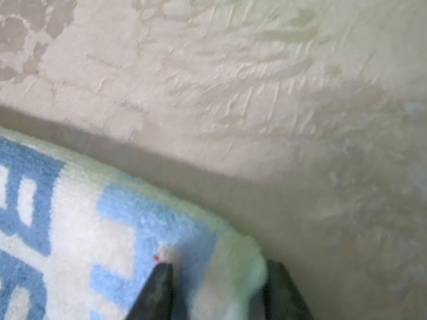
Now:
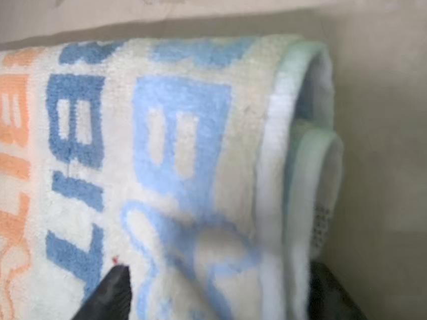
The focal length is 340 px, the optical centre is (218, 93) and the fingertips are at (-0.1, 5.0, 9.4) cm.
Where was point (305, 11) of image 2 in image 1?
[249, 221]
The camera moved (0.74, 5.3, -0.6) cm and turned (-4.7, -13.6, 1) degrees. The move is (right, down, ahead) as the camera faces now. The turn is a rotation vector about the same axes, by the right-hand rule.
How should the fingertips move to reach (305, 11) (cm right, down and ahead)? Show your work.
Match in image 1: (249, 221)
Lens distortion: small
Without the rotation = (249, 221) rotated by (4.7, 13.6, -1) degrees = (334, 194)
Parallax in y = 194 − 11 = 183 px
Pixels from centre = 194 − 93 = 101 px
Depth = (focal length × move down − pixels from centre × move ahead) ÷ parallax = (340 × 5.3 − 101 × (-0.6)) ÷ 183 = (1802 − (-60.6)) ÷ 183 = 1862.6 ÷ 183 = 10.2 cm
Right of the camera ≈ 2.6 cm
Down from the camera ≈ -2.3 cm
From the fingertips = (right, down, depth) − fingertips = (2.6, -2.3, 10.2) − (-0.1, 5.0, 9.4) = (2.7, -7.3, 0.8) cm
If I closed now, would that point be between the fingertips? no
